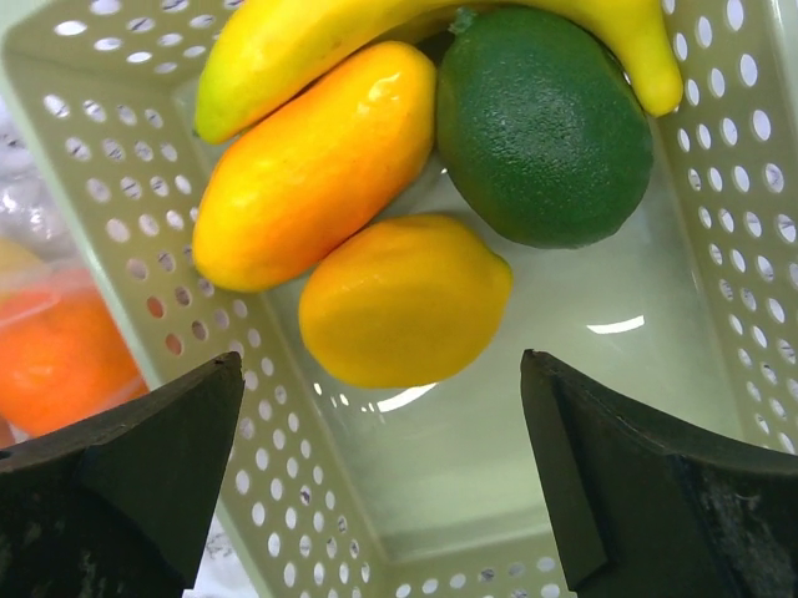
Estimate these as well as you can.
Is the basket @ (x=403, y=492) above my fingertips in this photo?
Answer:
No.
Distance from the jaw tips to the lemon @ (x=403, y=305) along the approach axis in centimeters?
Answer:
About 2.6 centimeters.
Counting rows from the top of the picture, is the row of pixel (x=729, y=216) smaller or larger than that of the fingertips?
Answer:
Smaller.
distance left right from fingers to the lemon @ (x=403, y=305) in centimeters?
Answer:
Right: 0.6 centimeters.
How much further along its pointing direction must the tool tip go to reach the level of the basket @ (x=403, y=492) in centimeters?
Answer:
About 0.7 centimeters.
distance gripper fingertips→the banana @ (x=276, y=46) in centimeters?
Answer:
About 10.4 centimeters.
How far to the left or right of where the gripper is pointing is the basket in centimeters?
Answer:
Right: 0.6 centimeters.
